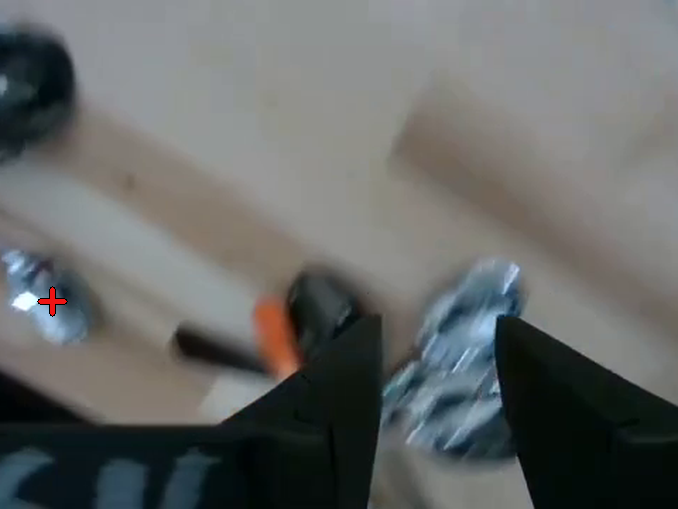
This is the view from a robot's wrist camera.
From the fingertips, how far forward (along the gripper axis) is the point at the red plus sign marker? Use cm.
10.6 centimetres
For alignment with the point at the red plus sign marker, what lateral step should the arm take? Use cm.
left: 18.2 centimetres
